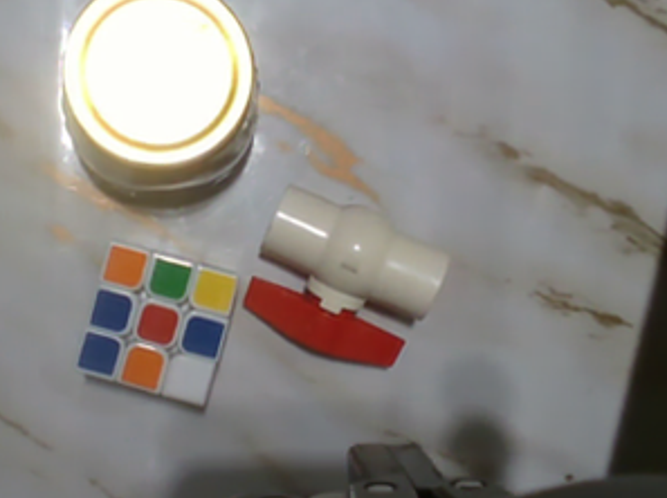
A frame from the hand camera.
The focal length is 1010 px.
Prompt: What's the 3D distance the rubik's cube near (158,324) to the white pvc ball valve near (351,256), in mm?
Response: They're about 87 millimetres apart.

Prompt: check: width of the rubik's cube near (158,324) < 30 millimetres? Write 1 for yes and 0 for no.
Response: 0

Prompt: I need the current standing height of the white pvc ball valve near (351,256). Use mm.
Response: Its top is 36 millimetres up.

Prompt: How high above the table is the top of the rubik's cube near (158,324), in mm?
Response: Its top is 55 millimetres up.

